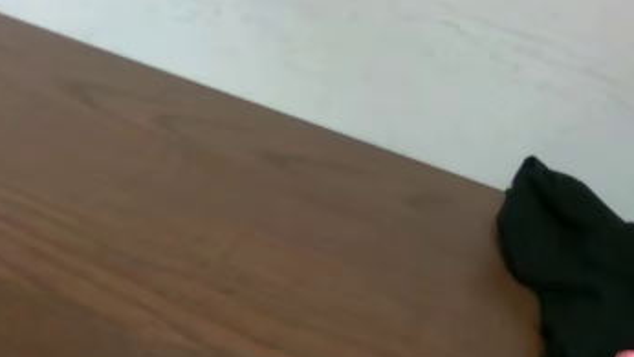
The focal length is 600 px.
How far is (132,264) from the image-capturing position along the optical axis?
37.6 centimetres

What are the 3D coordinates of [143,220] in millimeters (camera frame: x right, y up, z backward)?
(-117, -29, -416)

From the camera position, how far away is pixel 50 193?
416 millimetres

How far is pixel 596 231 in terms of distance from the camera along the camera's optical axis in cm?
48.4

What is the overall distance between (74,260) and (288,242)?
0.470 feet

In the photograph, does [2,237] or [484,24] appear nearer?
[2,237]

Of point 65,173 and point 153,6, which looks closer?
point 65,173

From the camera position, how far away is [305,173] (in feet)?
1.76

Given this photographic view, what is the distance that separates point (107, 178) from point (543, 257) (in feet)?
1.11

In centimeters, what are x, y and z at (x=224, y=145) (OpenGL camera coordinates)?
(-8.1, 2.9, -54.3)

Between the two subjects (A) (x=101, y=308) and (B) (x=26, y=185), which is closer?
(A) (x=101, y=308)

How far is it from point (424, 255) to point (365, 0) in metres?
0.26

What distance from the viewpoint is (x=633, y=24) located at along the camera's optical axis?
518 mm

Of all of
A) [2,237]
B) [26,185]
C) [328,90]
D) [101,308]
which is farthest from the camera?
[328,90]

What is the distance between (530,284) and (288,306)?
19.8 centimetres

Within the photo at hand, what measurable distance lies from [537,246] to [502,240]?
0.04 meters

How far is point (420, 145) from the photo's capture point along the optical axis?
0.62m

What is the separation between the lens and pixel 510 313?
0.42 m

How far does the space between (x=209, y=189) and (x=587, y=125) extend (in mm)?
363

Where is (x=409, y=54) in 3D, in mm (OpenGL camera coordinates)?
(92, 121, -582)

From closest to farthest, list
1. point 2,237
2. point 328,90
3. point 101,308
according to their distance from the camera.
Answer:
point 101,308 < point 2,237 < point 328,90

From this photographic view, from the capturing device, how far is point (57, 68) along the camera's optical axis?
0.59 metres

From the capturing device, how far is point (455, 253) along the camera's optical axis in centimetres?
48.0
